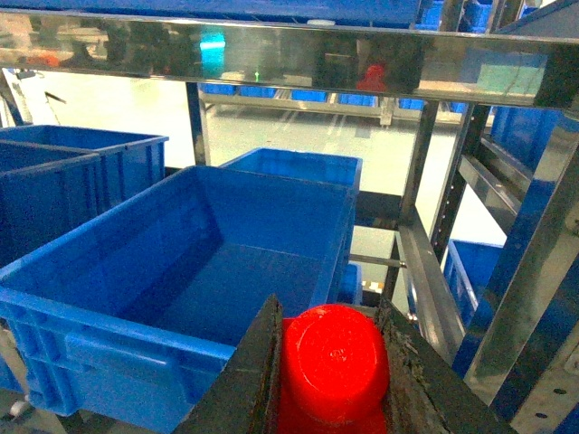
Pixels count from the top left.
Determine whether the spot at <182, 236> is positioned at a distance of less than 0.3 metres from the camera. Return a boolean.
False
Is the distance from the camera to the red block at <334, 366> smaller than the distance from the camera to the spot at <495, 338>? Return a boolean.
True
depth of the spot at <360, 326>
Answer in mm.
86 millimetres.
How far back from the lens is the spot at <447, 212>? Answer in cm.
103.4 centimetres.
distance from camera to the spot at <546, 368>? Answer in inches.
16.1 inches.
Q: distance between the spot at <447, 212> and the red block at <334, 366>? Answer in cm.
104.9 centimetres.
